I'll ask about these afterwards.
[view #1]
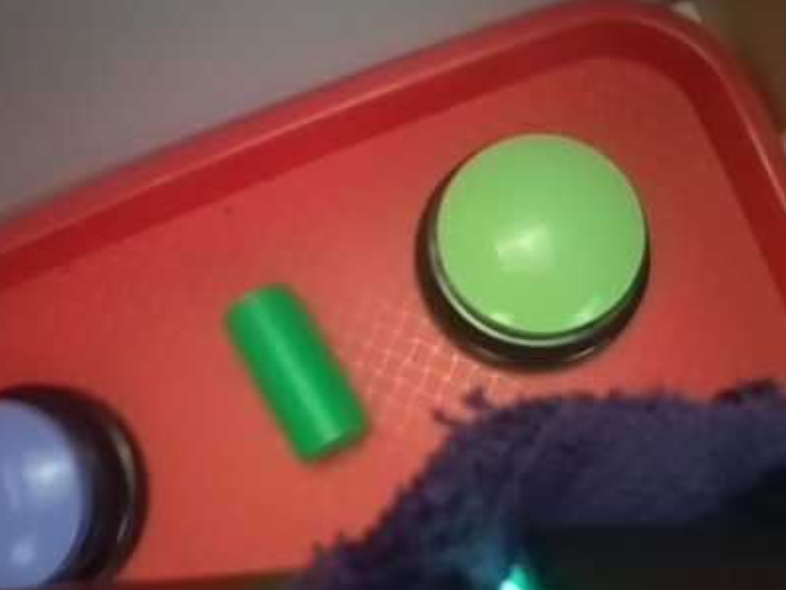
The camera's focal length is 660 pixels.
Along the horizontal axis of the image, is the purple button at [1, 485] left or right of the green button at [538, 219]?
left
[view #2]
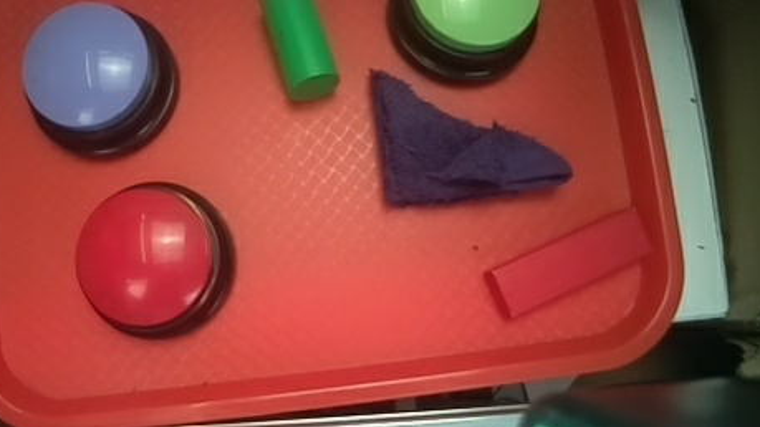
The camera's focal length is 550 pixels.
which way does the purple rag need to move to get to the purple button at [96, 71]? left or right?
left
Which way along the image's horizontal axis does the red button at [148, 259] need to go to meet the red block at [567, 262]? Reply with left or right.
right
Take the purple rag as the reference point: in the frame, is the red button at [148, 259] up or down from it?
down
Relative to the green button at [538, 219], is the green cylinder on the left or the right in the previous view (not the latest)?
left
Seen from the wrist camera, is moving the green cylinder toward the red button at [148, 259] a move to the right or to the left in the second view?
left
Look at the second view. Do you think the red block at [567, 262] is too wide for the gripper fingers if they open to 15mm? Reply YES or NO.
YES
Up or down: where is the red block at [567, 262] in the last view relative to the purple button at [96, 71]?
down
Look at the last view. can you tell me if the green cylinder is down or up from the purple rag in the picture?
up
